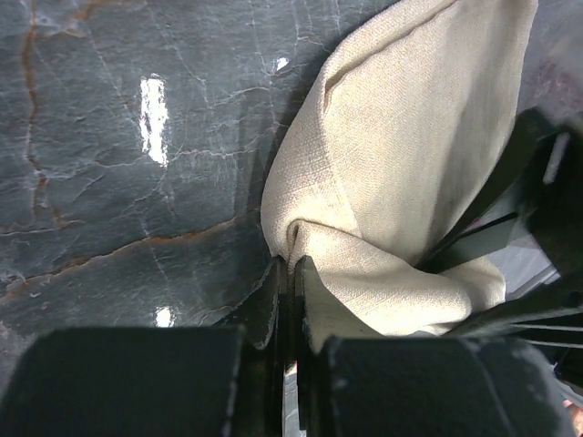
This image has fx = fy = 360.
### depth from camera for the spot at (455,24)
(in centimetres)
Depth: 16.6 centimetres.

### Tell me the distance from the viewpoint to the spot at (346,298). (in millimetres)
The spot at (346,298) sits about 155 millimetres away.

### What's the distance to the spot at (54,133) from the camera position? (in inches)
The spot at (54,133) sits about 3.4 inches away.

